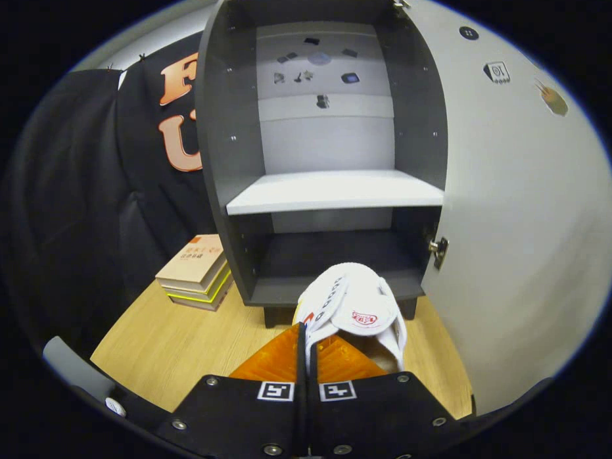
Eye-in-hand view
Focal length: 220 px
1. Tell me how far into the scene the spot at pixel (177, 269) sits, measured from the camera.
About 477 millimetres
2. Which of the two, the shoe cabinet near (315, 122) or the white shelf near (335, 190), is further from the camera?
The shoe cabinet
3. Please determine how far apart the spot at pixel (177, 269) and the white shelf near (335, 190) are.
About 444 millimetres
